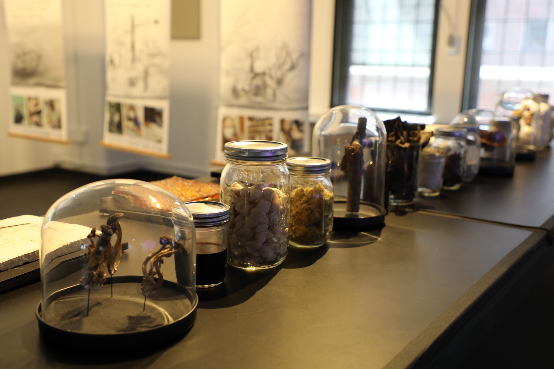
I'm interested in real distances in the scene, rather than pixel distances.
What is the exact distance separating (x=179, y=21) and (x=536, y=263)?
4.54 meters

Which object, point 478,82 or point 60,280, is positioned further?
point 478,82

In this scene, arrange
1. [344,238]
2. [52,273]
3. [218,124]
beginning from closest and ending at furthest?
[52,273] → [344,238] → [218,124]

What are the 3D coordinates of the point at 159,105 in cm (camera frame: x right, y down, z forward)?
(-83, -56, 378)

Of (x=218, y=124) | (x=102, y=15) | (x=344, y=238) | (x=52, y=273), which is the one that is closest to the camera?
(x=52, y=273)

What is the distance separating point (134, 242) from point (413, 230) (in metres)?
0.67

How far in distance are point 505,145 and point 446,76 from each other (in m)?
3.29

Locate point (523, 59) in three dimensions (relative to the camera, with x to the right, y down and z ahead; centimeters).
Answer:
(219, -111, 485)

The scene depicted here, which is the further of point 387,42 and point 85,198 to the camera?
point 387,42

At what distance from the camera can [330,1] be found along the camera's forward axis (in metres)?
5.39

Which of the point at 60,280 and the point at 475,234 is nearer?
the point at 60,280

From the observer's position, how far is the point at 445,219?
1.29 metres

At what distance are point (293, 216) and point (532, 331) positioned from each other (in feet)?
2.50

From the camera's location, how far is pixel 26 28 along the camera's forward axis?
163 inches

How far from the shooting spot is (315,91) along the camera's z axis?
5.63m

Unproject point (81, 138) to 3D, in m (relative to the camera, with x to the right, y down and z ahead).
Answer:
(-1.80, -0.43, 4.96)

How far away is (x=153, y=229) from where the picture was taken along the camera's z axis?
2.39ft

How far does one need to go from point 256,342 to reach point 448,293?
13.2 inches

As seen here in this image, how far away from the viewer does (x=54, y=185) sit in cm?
443

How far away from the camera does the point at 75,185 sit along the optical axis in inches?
179

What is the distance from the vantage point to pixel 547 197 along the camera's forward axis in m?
1.52

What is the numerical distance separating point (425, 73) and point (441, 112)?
42 centimetres

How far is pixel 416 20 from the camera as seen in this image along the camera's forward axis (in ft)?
16.7
